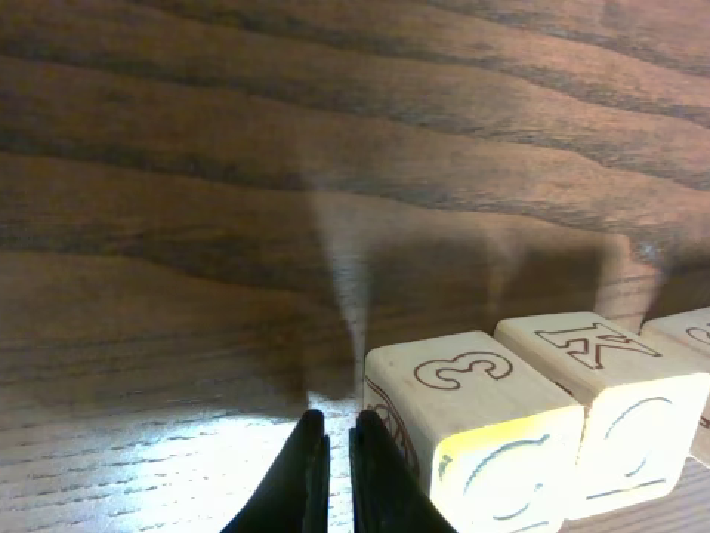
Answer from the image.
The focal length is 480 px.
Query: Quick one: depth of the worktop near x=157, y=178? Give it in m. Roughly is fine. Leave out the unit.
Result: 0.08
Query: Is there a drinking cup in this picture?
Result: No, there is no drinking cup in view.
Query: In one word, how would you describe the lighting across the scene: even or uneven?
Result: Uneven
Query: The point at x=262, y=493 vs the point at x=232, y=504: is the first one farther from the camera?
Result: no
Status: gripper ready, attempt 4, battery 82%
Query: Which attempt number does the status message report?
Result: Attempt 4
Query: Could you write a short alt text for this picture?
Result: A dark gripper reaches toward a row of pale lettered blocks on a dark wood-grain surface.
